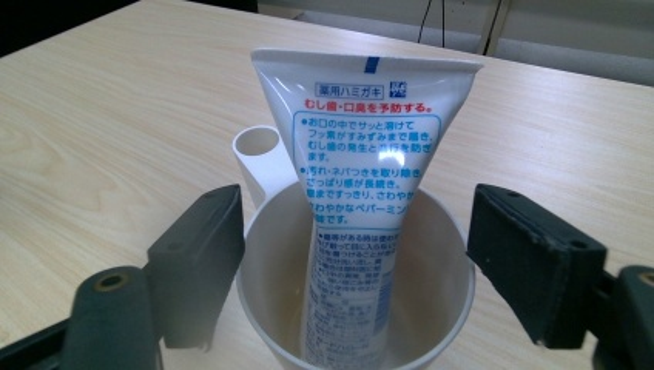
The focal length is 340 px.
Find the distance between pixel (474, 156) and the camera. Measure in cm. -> 27.6 cm.
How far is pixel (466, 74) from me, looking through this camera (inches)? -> 3.2 in.
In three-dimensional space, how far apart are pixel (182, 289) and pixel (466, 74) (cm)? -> 8.0 cm.
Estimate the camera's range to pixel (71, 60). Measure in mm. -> 440 mm.
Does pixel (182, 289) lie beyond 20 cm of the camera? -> No.
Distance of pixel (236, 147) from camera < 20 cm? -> Yes.
